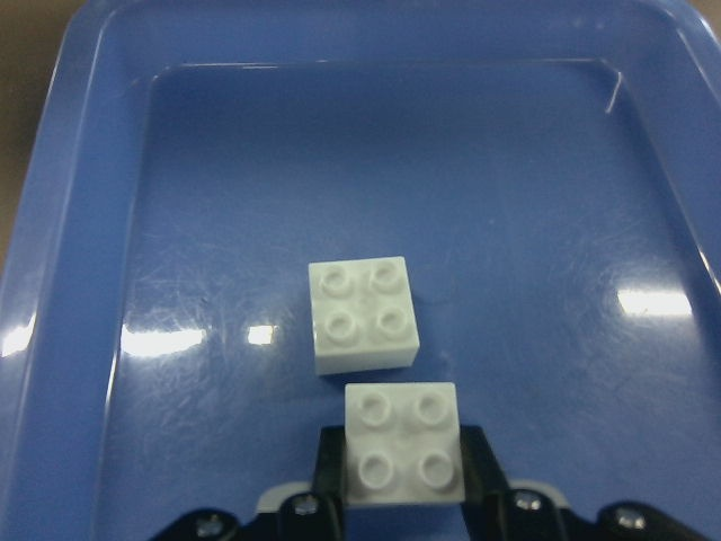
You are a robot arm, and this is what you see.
Prompt: Give a pixel on a blue tray, and its distance along the optical axis in mm. If something is missing from the image, reply "missing".
Response: (67, 282), 158 millimetres

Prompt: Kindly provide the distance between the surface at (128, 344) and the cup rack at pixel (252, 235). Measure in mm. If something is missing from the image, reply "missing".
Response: missing

Prompt: What is the distance between the camera and the white blocks at pixel (402, 443), in mm? If something is missing from the image, reply "missing".
Response: 147 millimetres

